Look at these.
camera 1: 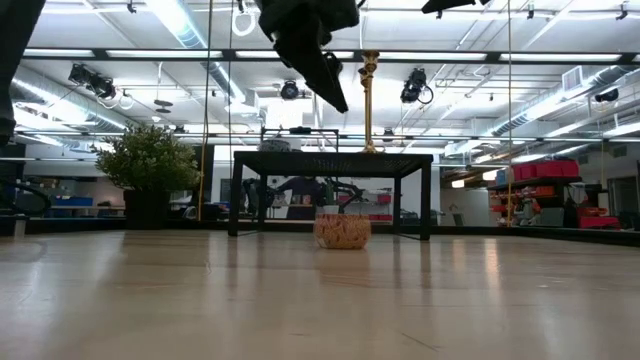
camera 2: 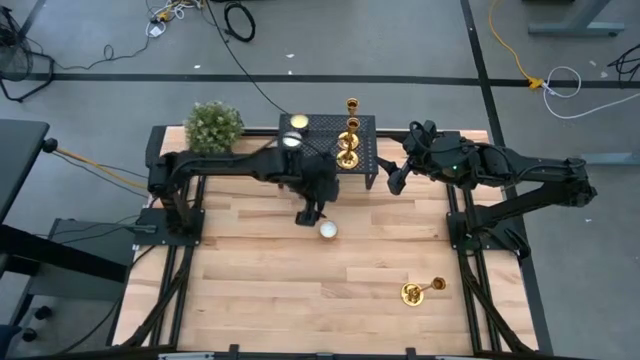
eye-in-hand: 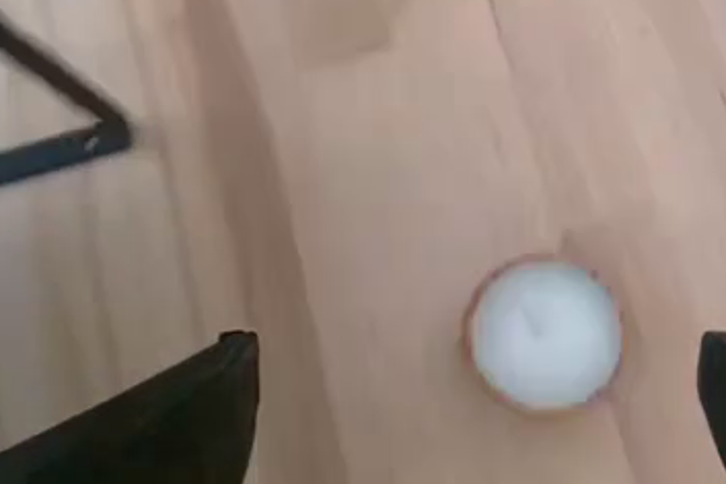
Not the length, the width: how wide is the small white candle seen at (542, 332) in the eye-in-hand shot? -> 5.7 cm
